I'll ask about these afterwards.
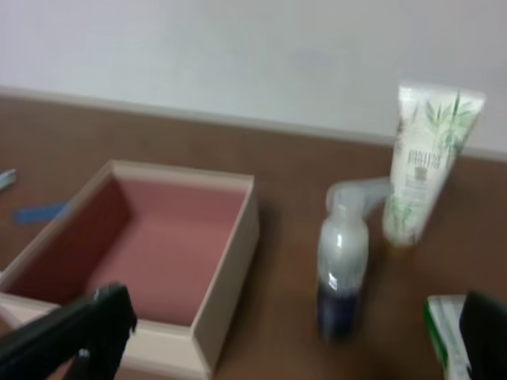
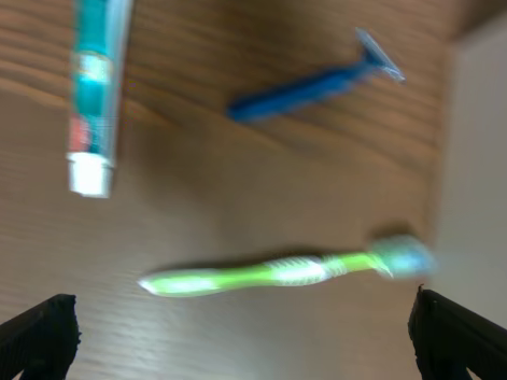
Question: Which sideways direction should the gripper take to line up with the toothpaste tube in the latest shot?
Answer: left

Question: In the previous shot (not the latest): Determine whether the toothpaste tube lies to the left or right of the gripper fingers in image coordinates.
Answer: right

